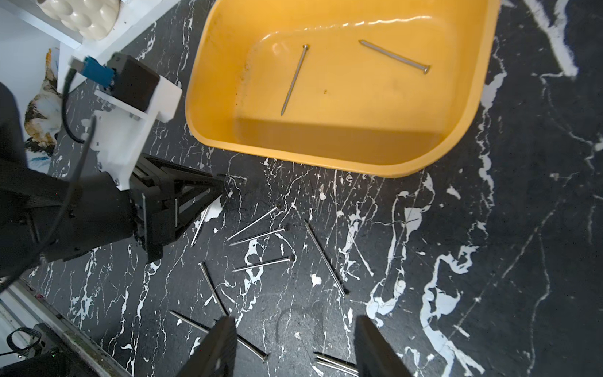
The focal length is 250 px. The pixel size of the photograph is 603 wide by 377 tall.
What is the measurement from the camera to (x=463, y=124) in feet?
0.473

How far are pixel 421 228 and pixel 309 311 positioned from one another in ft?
0.400

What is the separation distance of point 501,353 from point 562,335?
0.037m

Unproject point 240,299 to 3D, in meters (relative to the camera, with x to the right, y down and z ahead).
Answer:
(-0.067, 0.111, 0.263)

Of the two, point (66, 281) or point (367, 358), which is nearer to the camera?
point (367, 358)

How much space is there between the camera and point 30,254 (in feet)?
0.548

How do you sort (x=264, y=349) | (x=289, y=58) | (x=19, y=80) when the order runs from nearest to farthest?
(x=264, y=349) → (x=289, y=58) → (x=19, y=80)

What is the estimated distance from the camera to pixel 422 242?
0.203 m

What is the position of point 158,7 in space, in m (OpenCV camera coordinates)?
(-0.233, -0.275, 0.391)

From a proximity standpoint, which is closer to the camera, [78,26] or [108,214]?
[108,214]

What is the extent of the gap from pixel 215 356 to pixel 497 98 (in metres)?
0.246

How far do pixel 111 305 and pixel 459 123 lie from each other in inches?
18.22

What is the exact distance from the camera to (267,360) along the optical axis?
0.788ft

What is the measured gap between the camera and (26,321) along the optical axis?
0.432m

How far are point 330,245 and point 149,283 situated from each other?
25.6 centimetres

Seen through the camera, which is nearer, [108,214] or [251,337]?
[108,214]

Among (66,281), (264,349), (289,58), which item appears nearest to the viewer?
(264,349)

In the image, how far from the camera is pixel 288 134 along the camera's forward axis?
0.266 m

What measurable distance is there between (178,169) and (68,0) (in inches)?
14.74

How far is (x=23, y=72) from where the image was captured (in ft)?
1.680

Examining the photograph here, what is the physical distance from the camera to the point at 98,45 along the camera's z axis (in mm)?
446

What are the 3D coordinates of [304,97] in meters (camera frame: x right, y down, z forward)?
(0.002, -0.092, 0.266)

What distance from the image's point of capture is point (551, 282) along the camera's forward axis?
169 mm
